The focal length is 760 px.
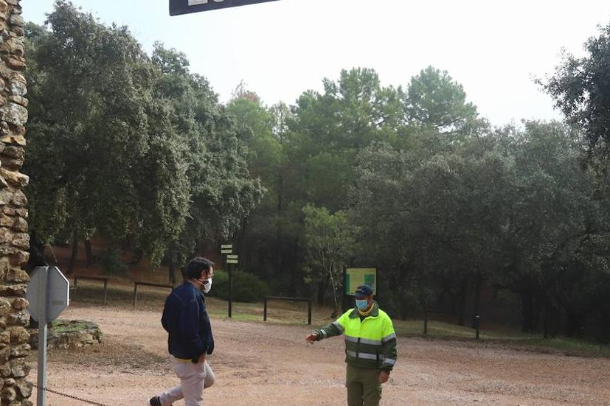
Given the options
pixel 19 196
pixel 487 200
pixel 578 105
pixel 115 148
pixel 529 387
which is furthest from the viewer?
pixel 487 200

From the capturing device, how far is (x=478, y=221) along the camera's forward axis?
23.5 meters

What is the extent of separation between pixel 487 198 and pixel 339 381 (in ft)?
37.8

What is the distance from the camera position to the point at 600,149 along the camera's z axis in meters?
10.8

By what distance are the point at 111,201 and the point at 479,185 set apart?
36.3ft

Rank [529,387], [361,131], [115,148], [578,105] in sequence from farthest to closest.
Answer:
[361,131], [115,148], [529,387], [578,105]

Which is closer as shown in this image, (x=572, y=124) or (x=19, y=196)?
(x=19, y=196)

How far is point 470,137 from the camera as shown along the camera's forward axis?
28.2 m

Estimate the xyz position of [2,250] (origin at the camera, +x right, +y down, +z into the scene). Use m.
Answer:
(-2.69, 0.42, 7.02)

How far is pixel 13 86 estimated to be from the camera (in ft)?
23.8

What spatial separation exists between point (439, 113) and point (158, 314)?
97.8 feet

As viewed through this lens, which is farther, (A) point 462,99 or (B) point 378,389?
(A) point 462,99

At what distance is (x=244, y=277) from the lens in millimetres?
36029

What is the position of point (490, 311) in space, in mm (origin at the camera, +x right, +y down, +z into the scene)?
(10280, 5997, 41303)

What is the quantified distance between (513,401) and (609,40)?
5527 millimetres

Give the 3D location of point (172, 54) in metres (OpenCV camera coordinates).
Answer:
(-5.40, -6.10, 31.57)

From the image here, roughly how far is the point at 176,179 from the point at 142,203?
3.57 ft

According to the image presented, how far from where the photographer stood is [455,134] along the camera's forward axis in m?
35.1

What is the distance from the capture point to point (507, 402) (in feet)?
37.0

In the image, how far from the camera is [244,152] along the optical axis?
35100 millimetres

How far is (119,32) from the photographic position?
1887 centimetres

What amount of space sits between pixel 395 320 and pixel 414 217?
23.6 feet

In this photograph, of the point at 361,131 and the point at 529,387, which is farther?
the point at 361,131
